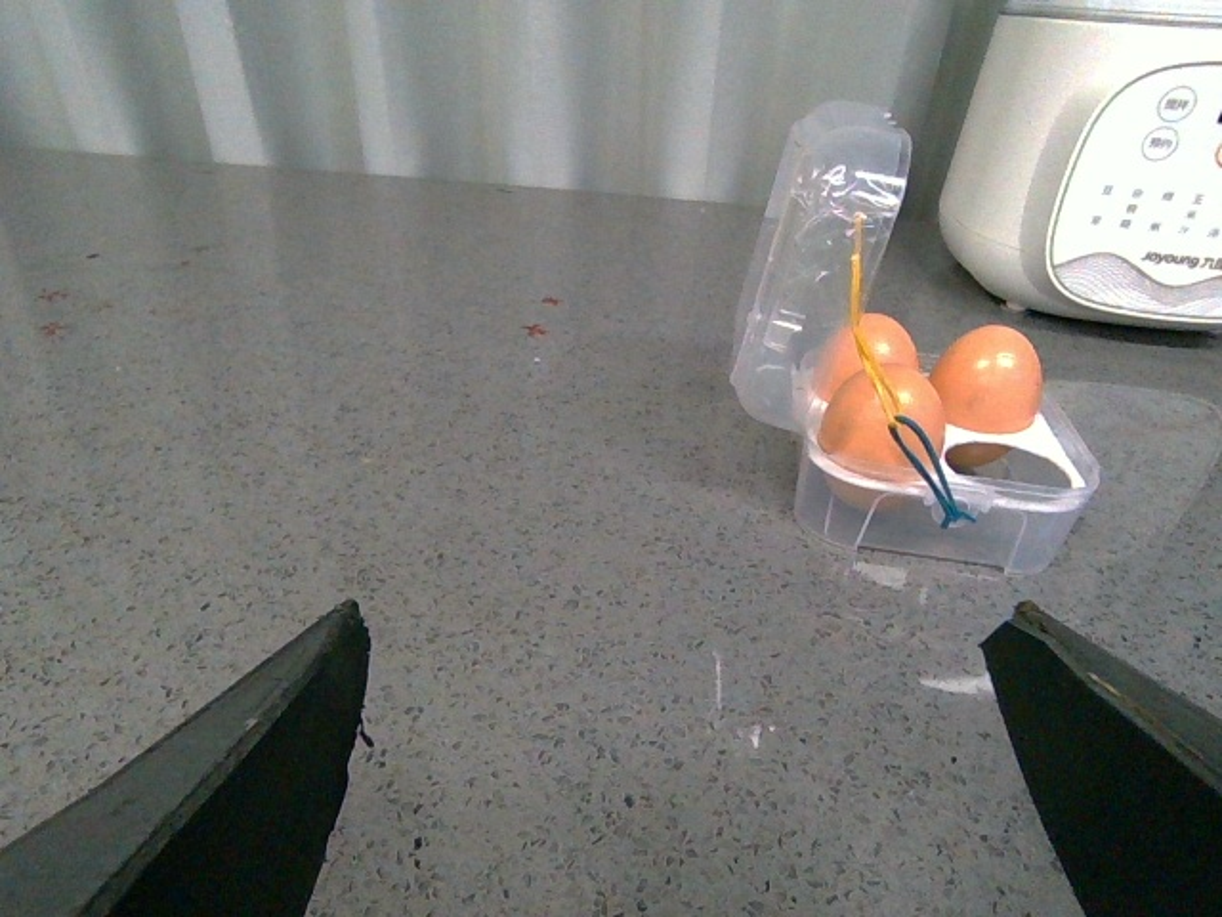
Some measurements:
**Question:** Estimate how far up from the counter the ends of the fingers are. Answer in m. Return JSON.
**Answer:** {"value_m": 0.098}

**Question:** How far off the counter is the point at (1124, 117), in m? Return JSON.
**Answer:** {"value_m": 0.126}

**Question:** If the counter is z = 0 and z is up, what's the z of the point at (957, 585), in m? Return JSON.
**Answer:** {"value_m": 0.000}

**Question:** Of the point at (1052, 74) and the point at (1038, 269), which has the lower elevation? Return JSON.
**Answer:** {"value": "point at (1038, 269)"}

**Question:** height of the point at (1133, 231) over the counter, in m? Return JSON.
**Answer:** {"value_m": 0.069}

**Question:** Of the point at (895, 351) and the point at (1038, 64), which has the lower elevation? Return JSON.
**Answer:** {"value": "point at (895, 351)"}

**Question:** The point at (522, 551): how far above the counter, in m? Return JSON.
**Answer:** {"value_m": 0.000}

